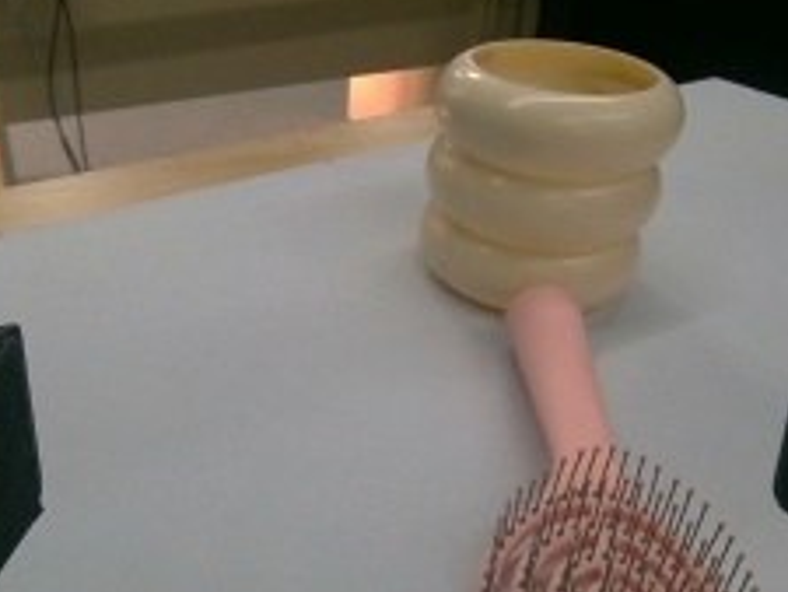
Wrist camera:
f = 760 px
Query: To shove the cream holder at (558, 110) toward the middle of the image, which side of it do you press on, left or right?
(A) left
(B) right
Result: (B) right
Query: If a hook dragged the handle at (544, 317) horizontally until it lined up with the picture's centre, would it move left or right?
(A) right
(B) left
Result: (B) left
